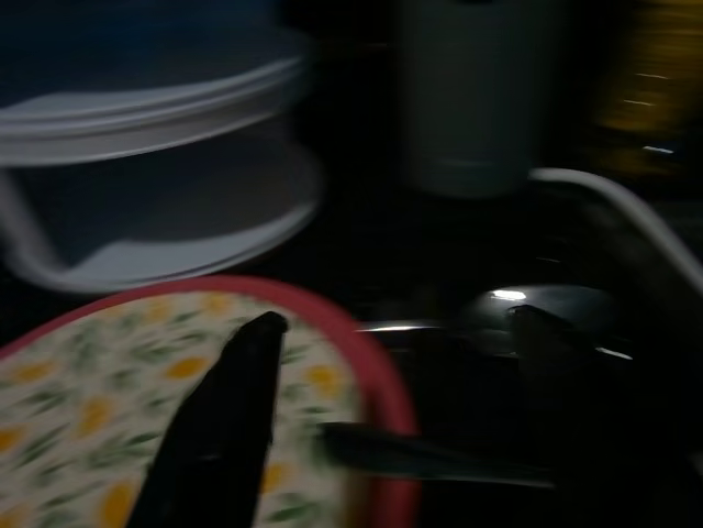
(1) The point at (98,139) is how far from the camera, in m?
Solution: 0.215 m.
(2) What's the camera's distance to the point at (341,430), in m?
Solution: 0.165 m.
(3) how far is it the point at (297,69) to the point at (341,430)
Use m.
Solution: 0.205 m.
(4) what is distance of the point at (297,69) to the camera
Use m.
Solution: 0.263 m.
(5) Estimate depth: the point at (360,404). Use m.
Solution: 0.178 m.
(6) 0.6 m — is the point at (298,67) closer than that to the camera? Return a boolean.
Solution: True
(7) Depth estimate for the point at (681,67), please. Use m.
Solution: 0.322 m.
